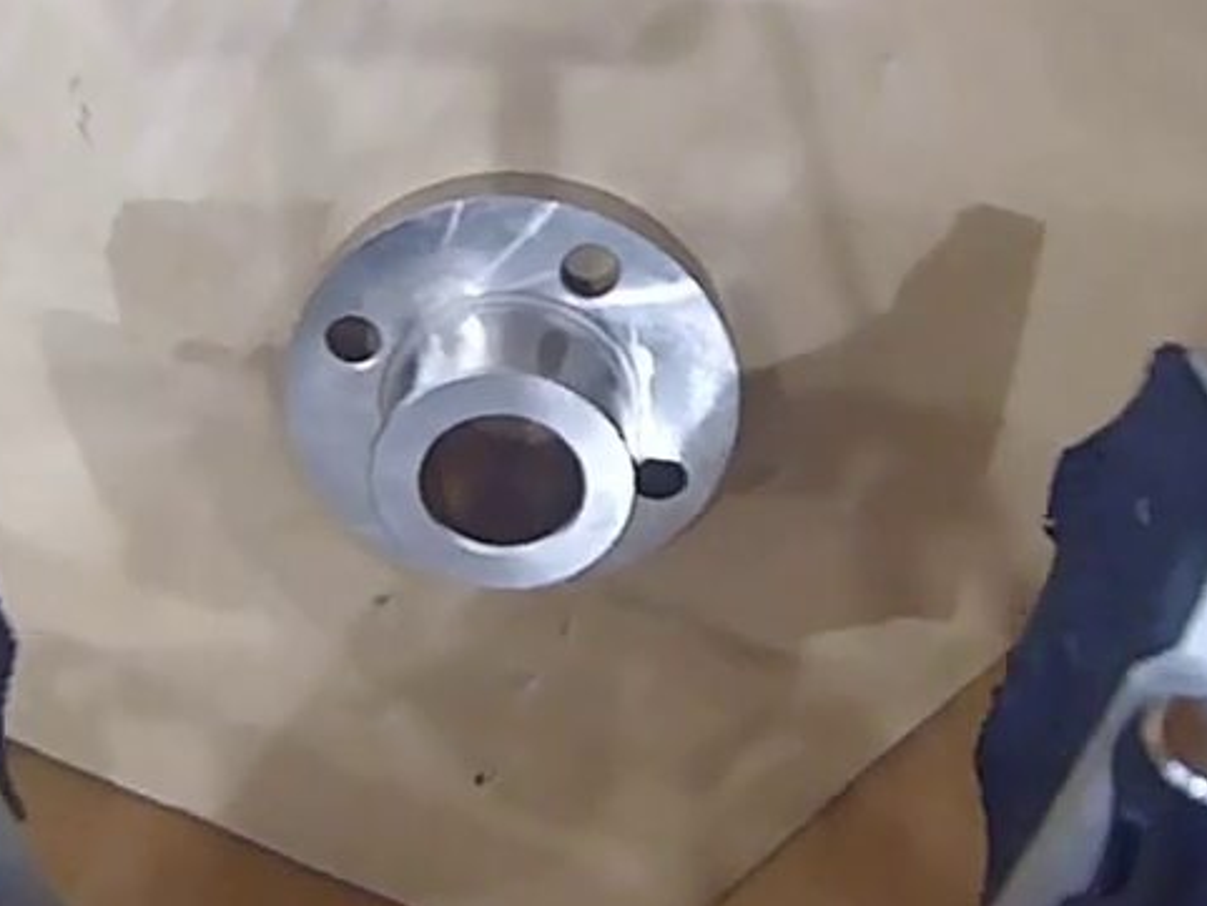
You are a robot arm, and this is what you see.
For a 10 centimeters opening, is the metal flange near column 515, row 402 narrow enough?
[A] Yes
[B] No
A

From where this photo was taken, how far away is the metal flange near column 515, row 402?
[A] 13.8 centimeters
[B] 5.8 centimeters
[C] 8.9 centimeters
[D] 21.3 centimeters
A

